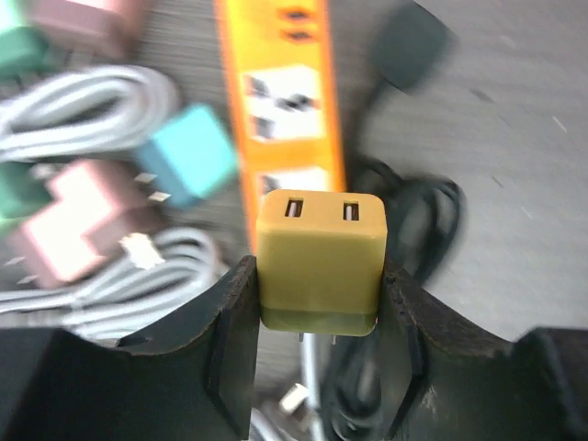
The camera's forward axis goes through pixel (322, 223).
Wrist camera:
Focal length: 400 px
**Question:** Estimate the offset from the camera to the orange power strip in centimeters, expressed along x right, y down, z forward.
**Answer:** (-2.3, -9.2, 19.1)

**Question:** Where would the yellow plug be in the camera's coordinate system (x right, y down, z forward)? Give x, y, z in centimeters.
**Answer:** (0.0, 0.2, 11.5)

